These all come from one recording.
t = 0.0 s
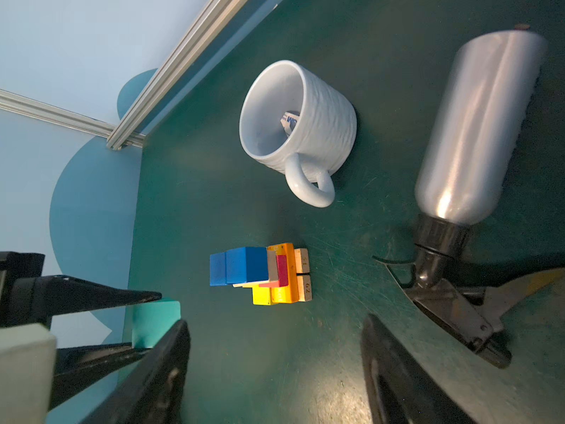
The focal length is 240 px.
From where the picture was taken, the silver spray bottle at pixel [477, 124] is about 6.0 inches away.
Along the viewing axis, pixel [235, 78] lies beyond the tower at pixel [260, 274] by 7.5 inches.
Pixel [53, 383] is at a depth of 4.9 inches.
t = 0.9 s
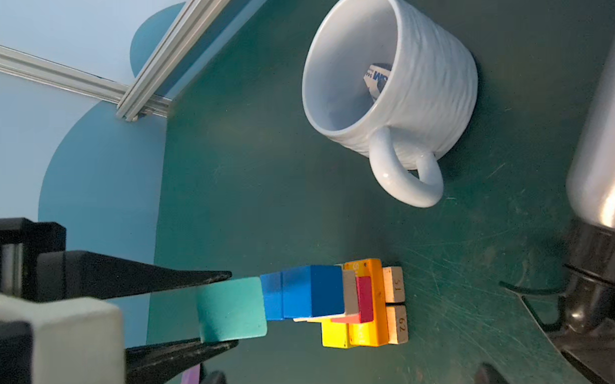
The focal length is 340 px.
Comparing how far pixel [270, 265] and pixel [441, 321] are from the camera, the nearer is pixel [441, 321].
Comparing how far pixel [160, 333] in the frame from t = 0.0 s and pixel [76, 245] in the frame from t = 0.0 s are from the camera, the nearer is pixel [160, 333] in the frame from t = 0.0 s.
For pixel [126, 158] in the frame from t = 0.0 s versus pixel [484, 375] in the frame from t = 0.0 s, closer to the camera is pixel [484, 375] in the frame from t = 0.0 s.
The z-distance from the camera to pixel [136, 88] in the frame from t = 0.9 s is 26.7 inches.
